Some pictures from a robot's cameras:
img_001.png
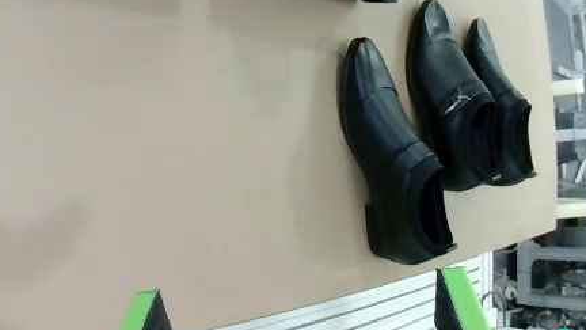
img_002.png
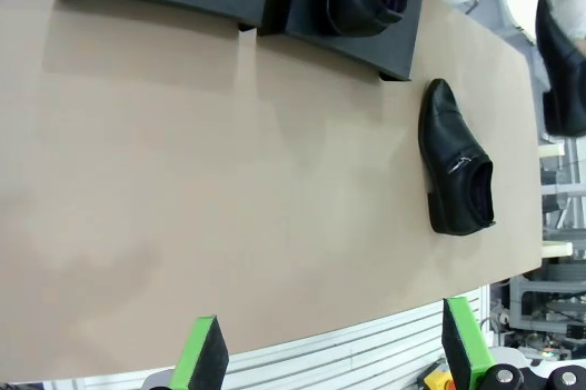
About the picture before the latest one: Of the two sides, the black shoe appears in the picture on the right.
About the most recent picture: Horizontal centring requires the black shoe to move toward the left.
